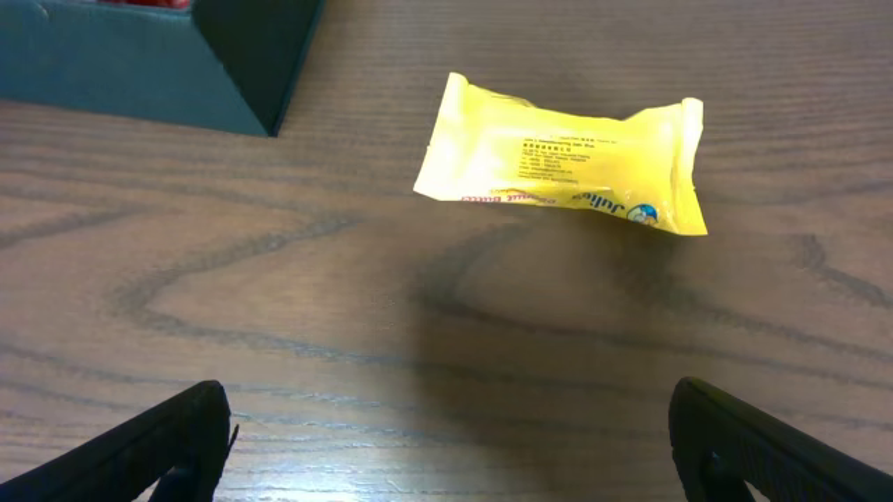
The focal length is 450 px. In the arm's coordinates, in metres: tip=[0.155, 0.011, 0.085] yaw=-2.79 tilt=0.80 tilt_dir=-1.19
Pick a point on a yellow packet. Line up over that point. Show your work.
Yellow packet: pixel (519, 154)
Going straight down, the gripper lands at: (448, 419)
Gap right in the picture ~ 0.031 m
Gap up in the picture ~ 0.111 m
Picture right, in the arm's axes = (cos(yaw), sin(yaw)) = (cos(-2.79), sin(-2.79)) = (-0.939, -0.344)
Picture up, in the arm's axes = (-sin(yaw), cos(yaw)) = (0.344, -0.939)
Move = gap right * picture right + gap up * picture up = 0.031 * (-0.939, -0.344) + 0.111 * (0.344, -0.939) = (0.009, -0.115) m
Goal = tip + move = (0.155, 0.011) + (0.009, -0.115) = (0.164, -0.104) m
Length of the move = sqrt(0.009**2 + (-0.115)**2) = 0.115 m
Lined up already (within 0.02 m)? 0.115 >= 0.02, so no
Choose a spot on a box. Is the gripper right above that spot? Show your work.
Box: pixel (197, 64)
Going straight down, the gripper lands at: (448, 419)
Gap right in the picture ~ -0.104 m
Gap up in the picture ~ 0.136 m
Picture right, in the arm's axes = (cos(yaw), sin(yaw)) = (cos(-2.79), sin(-2.79)) = (-0.939, -0.344)
Picture up, in the arm's axes = (-sin(yaw), cos(yaw)) = (0.344, -0.939)
Move = gap right * picture right + gap up * picture up = -0.104 * (-0.939, -0.344) + 0.136 * (0.344, -0.939) = (0.144, -0.092) m
Goal = tip + move = (0.155, 0.011) + (0.144, -0.092) = (0.299, -0.081) m
Length of the move = sqrt(0.144**2 + (-0.092)**2) = 0.171 m
Lined up (within 0.02 m)? 0.171 >= 0.02, so no
